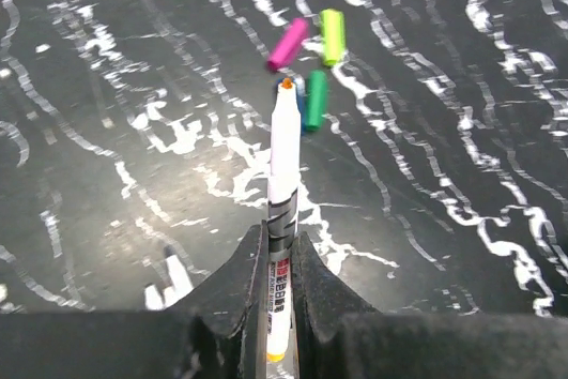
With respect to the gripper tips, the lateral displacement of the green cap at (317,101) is 2 cm right.
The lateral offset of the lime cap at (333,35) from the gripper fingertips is 4 cm right.
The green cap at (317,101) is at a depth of 29 cm.
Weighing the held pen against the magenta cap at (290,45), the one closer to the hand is the held pen.
